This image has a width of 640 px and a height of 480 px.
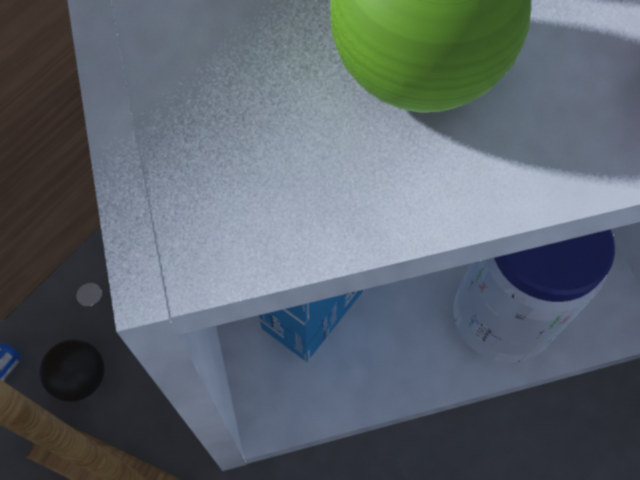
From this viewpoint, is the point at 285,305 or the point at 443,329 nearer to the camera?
the point at 285,305

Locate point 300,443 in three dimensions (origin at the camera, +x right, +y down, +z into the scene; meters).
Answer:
(-0.013, 0.137, 0.485)

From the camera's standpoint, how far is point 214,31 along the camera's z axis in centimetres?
28.2

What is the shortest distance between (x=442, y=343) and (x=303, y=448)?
123 millimetres

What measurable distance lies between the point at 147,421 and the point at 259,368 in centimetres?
8.7

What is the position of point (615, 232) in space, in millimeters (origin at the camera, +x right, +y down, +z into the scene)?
(227, -6, 552)

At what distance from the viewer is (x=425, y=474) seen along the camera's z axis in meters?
0.493

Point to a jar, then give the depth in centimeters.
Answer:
(530, 295), 40.7 centimeters

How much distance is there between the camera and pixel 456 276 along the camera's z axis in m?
0.539

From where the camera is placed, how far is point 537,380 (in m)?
0.505

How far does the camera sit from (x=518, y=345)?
469 mm

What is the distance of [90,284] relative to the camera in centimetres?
55.0

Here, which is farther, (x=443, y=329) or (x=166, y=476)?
(x=443, y=329)

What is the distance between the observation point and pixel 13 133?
772 millimetres

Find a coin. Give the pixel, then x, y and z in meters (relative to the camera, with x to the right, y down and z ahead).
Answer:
(89, 294), at (-0.175, 0.041, 0.546)

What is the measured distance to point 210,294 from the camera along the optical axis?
0.766 ft

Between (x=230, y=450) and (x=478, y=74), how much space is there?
296 millimetres

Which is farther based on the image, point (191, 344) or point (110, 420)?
point (110, 420)

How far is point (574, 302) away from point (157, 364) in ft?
0.827
